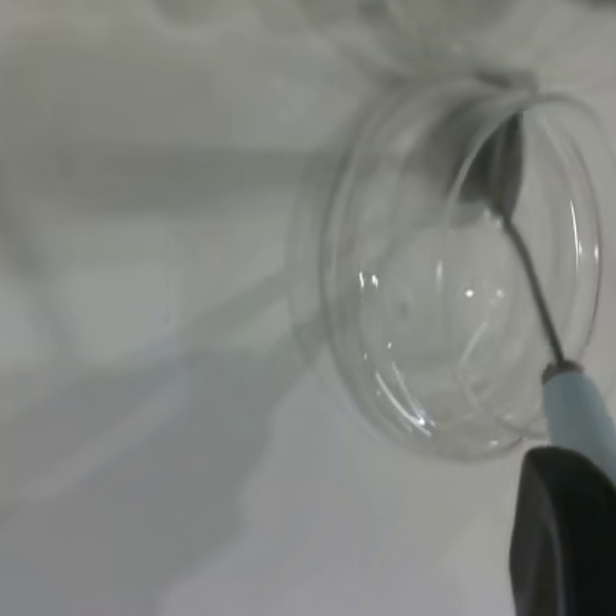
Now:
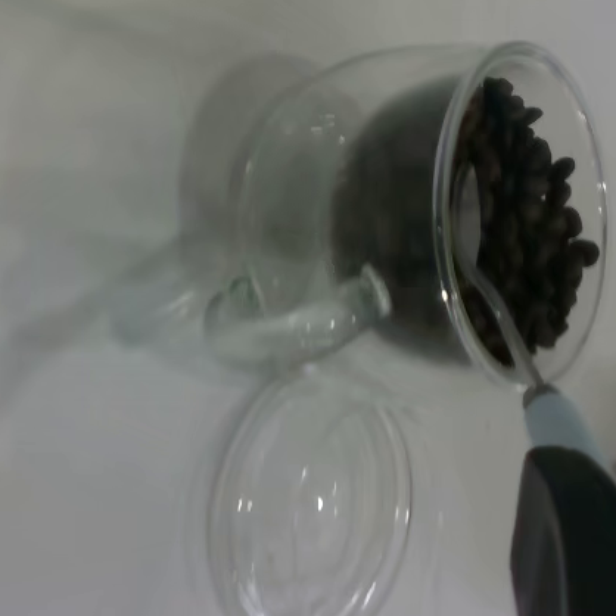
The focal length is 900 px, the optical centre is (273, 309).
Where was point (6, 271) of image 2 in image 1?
out of view
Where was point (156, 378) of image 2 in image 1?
[231, 70]
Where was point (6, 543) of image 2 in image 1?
[36, 292]
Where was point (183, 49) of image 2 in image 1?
out of view
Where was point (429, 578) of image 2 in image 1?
out of view
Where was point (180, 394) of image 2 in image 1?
[268, 96]
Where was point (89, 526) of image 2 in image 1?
[155, 275]
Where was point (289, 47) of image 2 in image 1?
out of view
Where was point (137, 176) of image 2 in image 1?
out of view
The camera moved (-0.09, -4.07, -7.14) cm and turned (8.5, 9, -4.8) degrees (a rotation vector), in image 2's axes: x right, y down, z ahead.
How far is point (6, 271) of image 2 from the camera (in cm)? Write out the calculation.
Same point in image 1: out of view, so can't triangulate
Estimated depth ~ 21.6 cm
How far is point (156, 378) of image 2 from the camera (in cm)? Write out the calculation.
Same point in image 1: (231, 70)
Lens distortion: small
Corrected for the turn = (231, 70) rotated by (-8.5, -9, 4.8) degrees = (105, 197)
Shift in y = 197 - 378 = -181 px
Pixels from centre = 197 - 309 = -112 px
Depth = (focal length * move down - pixels from centre * move ahead) / shift = (900 * (-4.07) - (-112) * (-7.14)) / (-181) = (-3663 - 799.68) / (-181) = -4462.68 / (-181) = 24.7 cm
